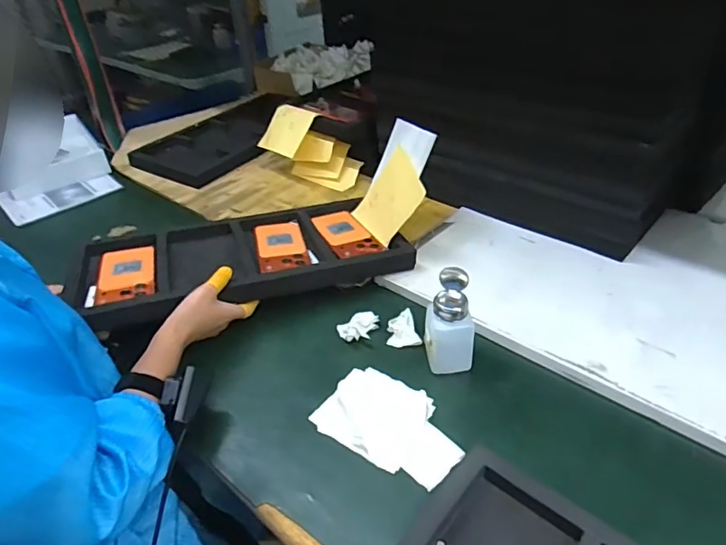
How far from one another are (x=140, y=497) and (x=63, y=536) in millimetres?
71

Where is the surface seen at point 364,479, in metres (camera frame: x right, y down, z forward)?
(0.001, 0.213, 0.521)

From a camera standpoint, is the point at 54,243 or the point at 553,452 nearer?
the point at 553,452

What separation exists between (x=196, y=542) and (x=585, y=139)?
0.775 m

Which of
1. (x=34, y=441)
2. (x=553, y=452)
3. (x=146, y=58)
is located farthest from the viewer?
(x=146, y=58)

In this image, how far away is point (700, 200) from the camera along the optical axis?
0.826 meters

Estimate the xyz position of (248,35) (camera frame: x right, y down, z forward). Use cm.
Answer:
(-31.0, -64.2, 136.9)

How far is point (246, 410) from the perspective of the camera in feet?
1.941

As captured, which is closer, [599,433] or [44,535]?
[44,535]

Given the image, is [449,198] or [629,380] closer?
[629,380]

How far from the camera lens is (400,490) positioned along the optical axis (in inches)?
20.10

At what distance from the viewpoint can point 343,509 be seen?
499 millimetres

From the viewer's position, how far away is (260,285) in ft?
2.209

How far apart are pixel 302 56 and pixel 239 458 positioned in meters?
1.011

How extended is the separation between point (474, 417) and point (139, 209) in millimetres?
674

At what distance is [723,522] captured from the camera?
0.462 m

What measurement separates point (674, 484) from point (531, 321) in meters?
0.236

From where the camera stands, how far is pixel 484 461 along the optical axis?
495mm

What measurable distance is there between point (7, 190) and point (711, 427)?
41.20 inches

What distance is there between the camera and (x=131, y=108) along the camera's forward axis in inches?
66.69

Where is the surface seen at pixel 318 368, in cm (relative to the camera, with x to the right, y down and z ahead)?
(-5.6, 12.0, 63.5)

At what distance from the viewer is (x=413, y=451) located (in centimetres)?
53.5

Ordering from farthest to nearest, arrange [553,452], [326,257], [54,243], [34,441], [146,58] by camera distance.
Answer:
[146,58], [54,243], [326,257], [553,452], [34,441]
